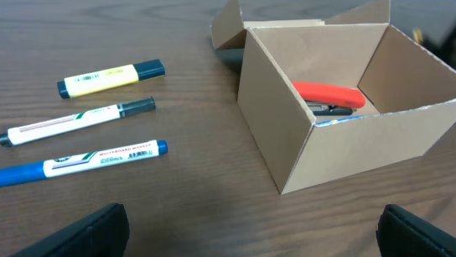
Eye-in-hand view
Input: If the centre marker had to be moved to sit on the box at (346, 50), should the marker go right or left?
Output: Right.
Input: Splitting the photo down the middle, which half would be safe to throw away if the blue marker at (32, 172) is needed, right or left?
Output: Right.
